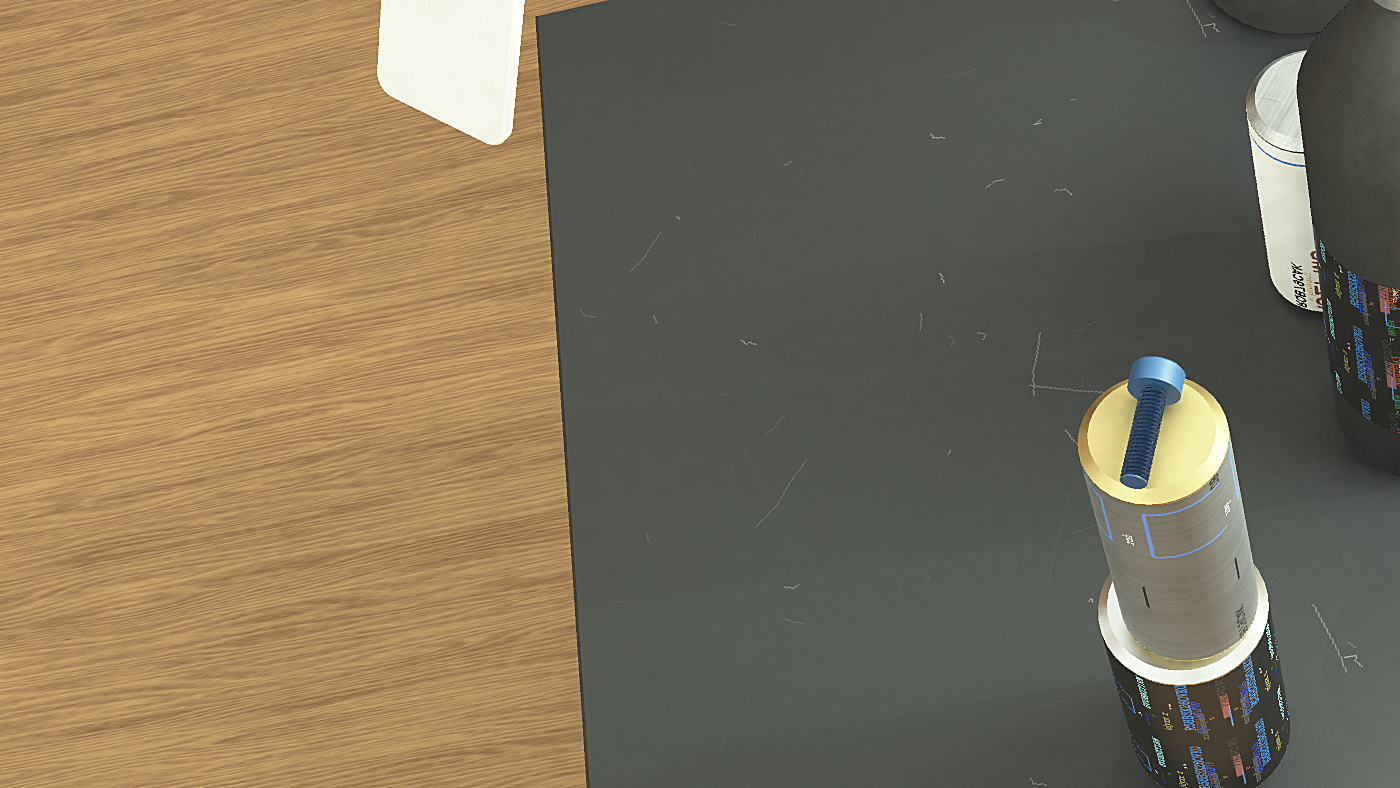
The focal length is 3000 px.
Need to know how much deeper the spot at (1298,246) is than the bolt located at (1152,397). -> 0.3 m
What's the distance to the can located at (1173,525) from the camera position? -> 1.1 m
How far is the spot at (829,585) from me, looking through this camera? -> 1.3 m
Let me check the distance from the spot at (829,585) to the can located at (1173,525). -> 0.3 m
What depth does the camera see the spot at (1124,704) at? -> 1.2 m
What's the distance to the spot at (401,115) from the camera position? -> 2.5 m
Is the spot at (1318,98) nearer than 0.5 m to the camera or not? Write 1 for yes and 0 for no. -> 0
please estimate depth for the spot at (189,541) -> 2.3 m
